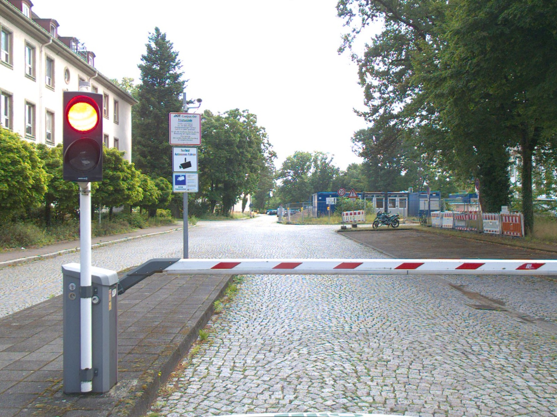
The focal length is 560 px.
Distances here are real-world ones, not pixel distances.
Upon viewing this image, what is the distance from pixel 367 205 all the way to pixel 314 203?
6.56 metres

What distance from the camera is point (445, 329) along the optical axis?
7522 mm

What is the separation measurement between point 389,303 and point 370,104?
33727 mm

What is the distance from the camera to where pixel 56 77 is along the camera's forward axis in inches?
1524

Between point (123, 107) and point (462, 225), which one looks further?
point (123, 107)

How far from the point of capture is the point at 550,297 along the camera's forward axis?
1073 centimetres

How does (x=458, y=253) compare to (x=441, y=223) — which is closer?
(x=458, y=253)

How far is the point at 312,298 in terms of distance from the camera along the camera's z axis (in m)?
10.1

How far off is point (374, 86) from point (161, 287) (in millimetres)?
35619

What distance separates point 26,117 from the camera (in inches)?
1349

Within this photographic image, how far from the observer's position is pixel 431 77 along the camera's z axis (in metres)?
17.0

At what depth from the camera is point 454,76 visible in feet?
54.8

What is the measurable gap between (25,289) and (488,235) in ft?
77.7

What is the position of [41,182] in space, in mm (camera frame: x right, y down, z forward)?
(-9223, -966, 22025)

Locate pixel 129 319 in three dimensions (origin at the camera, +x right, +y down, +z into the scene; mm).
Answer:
(-1835, 1314, 6981)

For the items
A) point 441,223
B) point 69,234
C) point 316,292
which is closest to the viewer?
point 316,292

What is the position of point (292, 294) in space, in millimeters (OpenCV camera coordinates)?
(273, 1528, 10518)

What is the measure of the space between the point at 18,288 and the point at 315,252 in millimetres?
11741

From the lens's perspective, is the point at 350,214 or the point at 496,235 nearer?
the point at 496,235

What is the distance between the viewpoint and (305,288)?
1141cm

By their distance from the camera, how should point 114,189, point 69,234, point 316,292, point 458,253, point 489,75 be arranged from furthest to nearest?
point 114,189 → point 69,234 → point 458,253 → point 489,75 → point 316,292

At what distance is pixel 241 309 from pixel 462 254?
12933mm

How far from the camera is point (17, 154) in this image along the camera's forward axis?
67.3 feet
